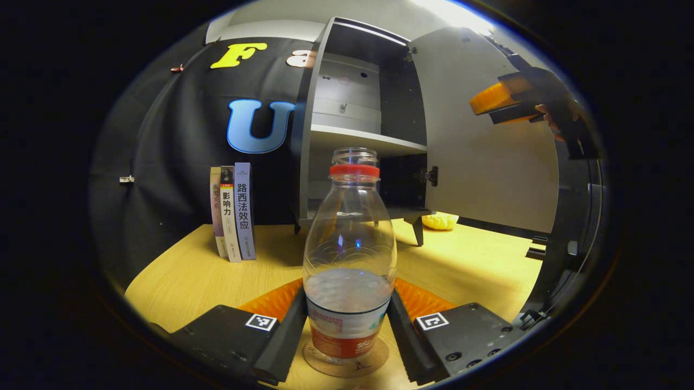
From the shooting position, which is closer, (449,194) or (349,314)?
(349,314)

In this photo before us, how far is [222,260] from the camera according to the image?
13.22 inches

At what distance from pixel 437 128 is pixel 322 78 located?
54.3 cm

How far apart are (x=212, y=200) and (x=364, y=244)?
1.306 feet

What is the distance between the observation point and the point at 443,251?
47.0 cm

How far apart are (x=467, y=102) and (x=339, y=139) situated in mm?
369

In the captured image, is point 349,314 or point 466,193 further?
point 466,193

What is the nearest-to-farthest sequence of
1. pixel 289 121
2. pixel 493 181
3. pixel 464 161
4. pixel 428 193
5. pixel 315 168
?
pixel 493 181
pixel 464 161
pixel 428 193
pixel 315 168
pixel 289 121

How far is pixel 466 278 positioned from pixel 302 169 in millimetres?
467

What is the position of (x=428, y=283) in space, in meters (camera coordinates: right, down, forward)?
(0.181, 0.212, 0.305)

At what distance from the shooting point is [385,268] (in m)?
0.092

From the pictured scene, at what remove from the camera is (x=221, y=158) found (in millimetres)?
597

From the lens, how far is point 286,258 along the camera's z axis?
16.03 inches

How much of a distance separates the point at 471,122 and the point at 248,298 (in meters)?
0.654

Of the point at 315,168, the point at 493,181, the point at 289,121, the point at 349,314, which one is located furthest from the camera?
the point at 289,121

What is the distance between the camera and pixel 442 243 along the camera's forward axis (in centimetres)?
53.4

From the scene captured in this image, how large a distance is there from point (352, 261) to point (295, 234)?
56.7 cm

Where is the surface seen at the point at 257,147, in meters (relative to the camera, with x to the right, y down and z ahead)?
(-0.385, -0.253, 0.665)

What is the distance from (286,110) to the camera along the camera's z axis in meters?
0.694

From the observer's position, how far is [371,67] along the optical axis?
2.163 feet

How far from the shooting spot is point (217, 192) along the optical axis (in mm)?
323

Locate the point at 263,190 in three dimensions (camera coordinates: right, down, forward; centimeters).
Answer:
(-35.7, -3.6, 70.0)
